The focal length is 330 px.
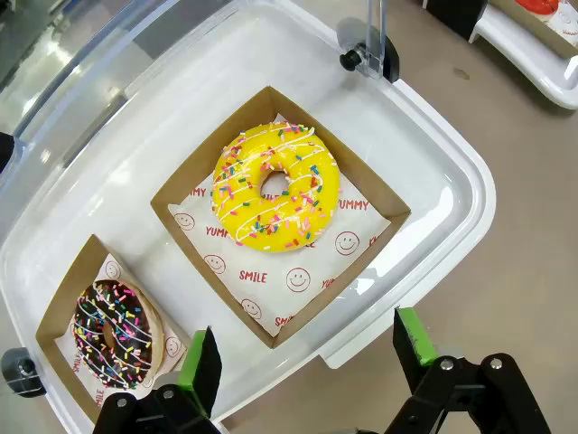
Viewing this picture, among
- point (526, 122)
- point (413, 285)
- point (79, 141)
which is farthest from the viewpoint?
point (79, 141)

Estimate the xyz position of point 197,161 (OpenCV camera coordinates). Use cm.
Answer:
(-6.9, -4.6, 23.9)

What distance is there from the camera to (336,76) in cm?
25.9

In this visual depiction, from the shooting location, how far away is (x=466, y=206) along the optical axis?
21.2 centimetres

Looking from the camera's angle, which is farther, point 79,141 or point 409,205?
point 79,141

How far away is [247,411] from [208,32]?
1.132 ft

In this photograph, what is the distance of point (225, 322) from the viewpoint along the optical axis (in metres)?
0.241

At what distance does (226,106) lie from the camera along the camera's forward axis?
0.890 feet

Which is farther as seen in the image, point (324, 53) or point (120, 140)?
point (120, 140)

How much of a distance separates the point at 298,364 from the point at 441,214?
14.8 cm

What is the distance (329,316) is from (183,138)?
0.629 ft

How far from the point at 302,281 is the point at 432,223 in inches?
4.10

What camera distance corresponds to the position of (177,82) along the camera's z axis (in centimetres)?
28.5

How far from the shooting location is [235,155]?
224mm

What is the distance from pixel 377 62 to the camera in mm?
203

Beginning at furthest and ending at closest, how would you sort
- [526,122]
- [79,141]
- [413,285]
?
[79,141], [526,122], [413,285]

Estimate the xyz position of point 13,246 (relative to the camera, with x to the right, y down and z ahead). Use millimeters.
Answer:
(-330, 30, 293)

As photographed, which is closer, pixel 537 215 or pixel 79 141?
pixel 537 215

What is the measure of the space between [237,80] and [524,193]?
0.881ft

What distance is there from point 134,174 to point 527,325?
0.368m

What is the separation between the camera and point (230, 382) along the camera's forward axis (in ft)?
0.758

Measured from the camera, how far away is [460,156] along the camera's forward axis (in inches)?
8.34

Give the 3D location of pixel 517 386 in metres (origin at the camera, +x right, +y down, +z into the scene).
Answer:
(0.068, 0.049, 0.071)
